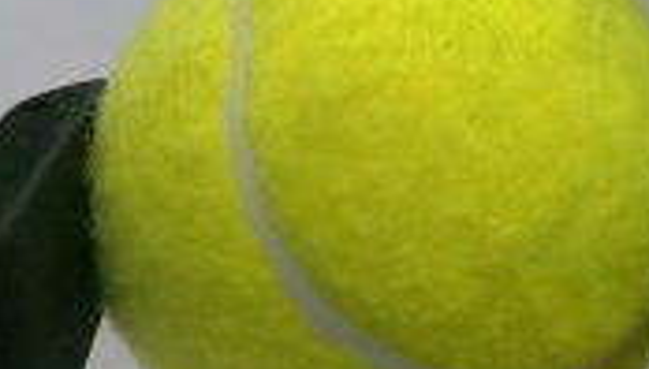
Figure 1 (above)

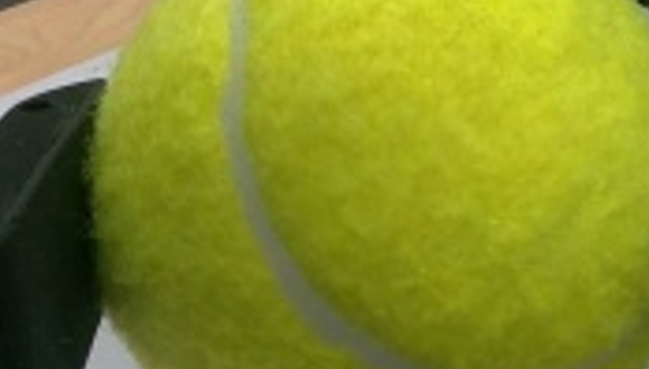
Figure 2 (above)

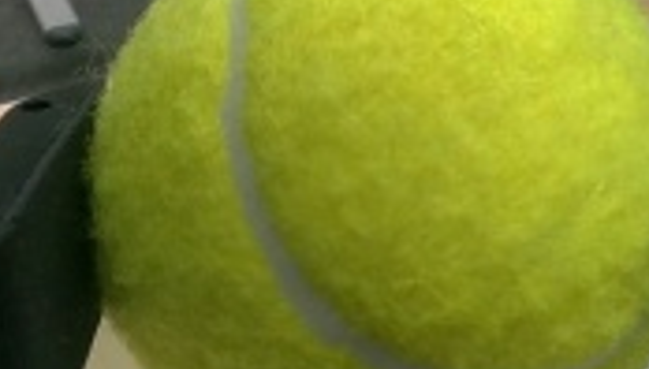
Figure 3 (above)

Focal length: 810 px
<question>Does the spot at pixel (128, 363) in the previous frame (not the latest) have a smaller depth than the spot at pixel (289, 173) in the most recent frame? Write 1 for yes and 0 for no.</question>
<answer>0</answer>
